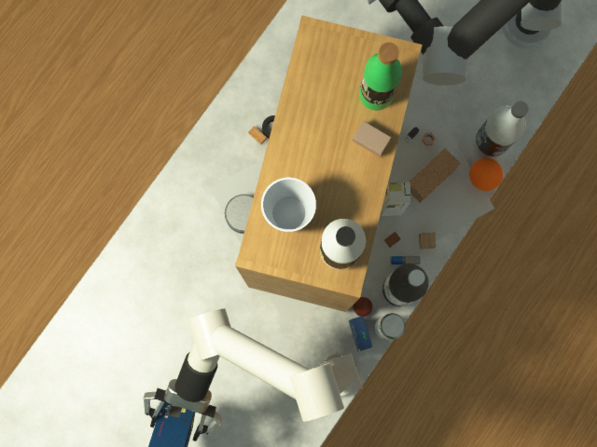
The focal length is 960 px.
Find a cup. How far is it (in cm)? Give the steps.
Pixel: (288, 204)
Endpoints: (261, 204), (315, 204)
Apparent span = 315 - 261 = 54 px
True span ~ 8.9 cm
Distance from the camera = focal length * true span / apparent span = 960 * 8.9 / 54 = 158.2 cm
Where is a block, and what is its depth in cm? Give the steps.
Pixel: (371, 139)
Endpoints: (357, 131), (386, 147)
Apparent span = sqrt((386 - 357)**2 + (147 - 131)**2) = 33 px
True span ~ 5.6 cm
Distance from the camera = focal length * true span / apparent span = 960 * 5.6 / 33 = 162.9 cm
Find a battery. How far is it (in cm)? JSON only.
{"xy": [404, 260], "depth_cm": 209.0}
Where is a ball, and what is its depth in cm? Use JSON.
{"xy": [363, 306], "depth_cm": 205.1}
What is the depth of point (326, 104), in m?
1.672
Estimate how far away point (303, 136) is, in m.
1.663
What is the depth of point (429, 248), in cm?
210.3
